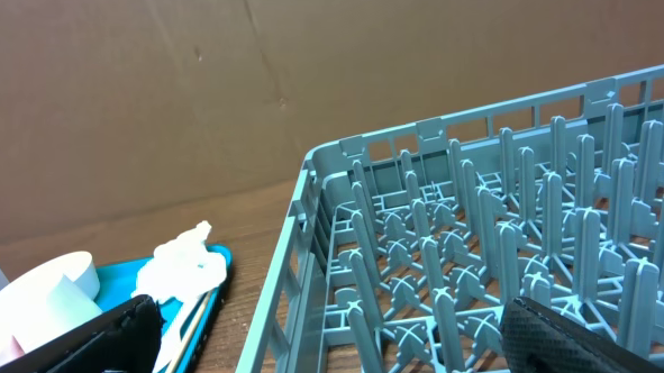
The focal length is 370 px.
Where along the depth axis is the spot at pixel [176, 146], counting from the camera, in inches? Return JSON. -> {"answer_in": 25.0}
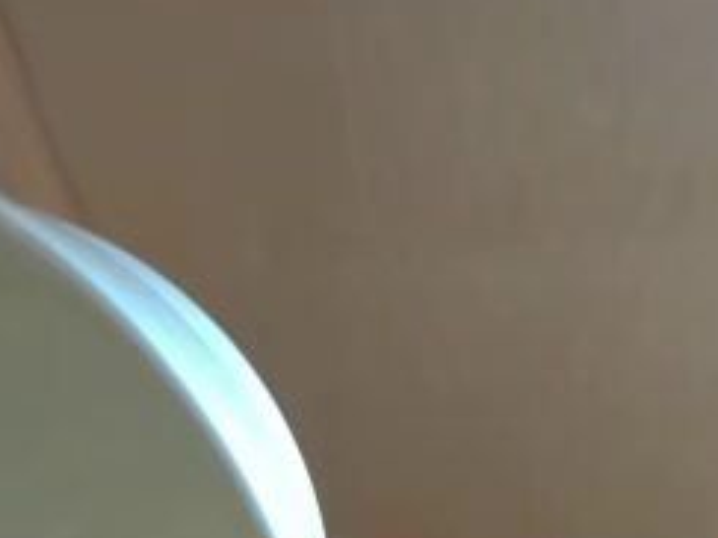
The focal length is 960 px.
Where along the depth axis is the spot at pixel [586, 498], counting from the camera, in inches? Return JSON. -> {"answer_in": 44.1}
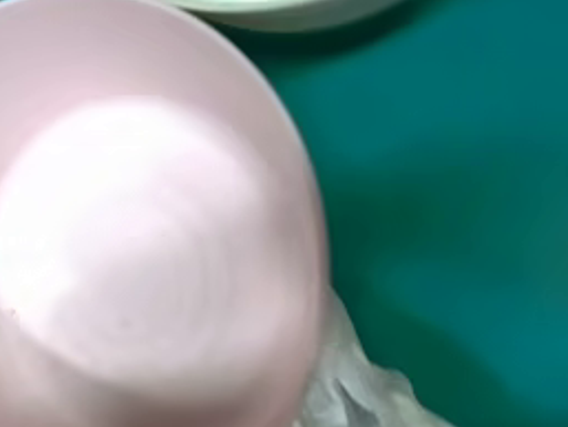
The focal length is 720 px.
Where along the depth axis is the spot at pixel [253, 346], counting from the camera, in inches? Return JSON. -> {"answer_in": 6.7}
